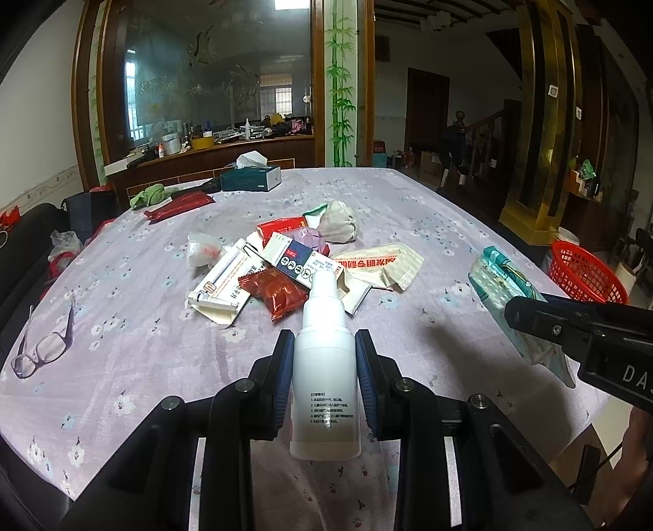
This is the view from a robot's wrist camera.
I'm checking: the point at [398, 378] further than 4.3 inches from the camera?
no
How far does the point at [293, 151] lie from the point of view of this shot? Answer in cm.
About 111.1 centimeters.
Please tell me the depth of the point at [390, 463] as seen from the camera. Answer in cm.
Looks like 12.5 centimeters.
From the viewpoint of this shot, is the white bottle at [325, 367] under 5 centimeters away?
no
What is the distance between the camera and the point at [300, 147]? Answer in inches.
43.6 inches, roughly.
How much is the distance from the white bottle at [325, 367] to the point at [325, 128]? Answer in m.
Around 1.366 meters.
